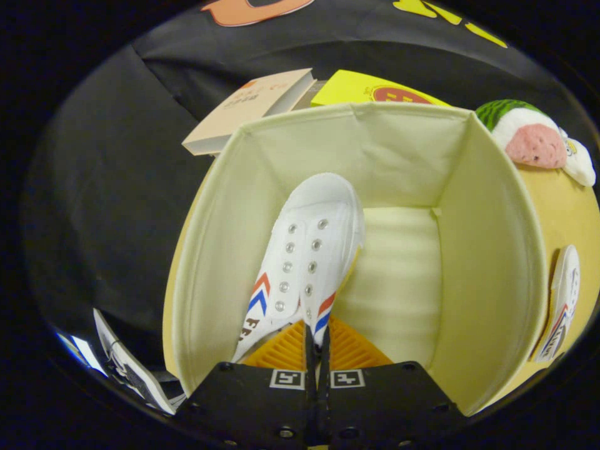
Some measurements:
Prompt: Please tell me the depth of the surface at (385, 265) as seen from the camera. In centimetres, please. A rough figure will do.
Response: About 20 cm

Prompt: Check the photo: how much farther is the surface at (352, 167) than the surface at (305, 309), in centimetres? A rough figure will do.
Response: About 5 cm

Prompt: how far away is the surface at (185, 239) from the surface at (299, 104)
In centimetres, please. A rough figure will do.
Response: About 30 cm

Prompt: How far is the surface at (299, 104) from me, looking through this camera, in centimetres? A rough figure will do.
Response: About 28 cm

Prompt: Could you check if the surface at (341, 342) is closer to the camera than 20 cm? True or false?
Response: True

